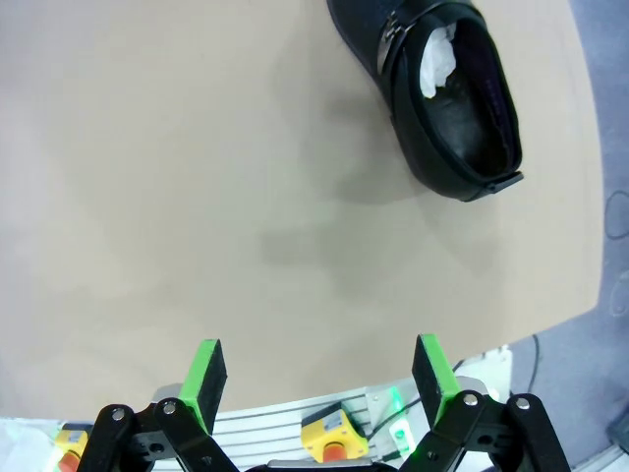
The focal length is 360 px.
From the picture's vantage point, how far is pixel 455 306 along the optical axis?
322 mm

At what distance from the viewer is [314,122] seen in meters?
0.273

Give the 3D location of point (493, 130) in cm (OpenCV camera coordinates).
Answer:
(12.7, -8.0, 22.2)

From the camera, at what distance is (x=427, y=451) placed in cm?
7.3

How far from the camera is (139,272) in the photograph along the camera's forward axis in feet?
0.982

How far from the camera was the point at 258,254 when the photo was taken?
0.300 metres

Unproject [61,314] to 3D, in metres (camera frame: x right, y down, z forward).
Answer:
(-0.269, 0.076, 0.307)

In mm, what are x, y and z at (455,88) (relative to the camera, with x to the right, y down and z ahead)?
(103, -112, 231)

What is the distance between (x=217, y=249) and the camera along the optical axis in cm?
29.7

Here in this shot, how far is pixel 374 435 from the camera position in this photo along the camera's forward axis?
502mm

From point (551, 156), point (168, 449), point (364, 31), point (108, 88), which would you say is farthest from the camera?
point (551, 156)

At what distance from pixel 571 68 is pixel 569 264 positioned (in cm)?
20.8

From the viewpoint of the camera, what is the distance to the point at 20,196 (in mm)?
273

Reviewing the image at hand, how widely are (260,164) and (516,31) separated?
0.884 feet

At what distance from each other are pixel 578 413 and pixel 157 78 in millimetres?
2490

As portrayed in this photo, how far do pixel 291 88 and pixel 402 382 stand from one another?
1.361 ft

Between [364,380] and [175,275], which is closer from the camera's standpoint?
[175,275]

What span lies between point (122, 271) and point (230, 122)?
0.168m

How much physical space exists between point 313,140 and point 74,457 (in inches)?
26.36

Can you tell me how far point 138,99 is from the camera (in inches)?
10.23

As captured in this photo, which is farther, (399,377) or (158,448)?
(399,377)

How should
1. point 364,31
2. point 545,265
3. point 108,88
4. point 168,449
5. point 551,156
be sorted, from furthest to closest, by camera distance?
point 545,265 → point 551,156 → point 108,88 → point 364,31 → point 168,449
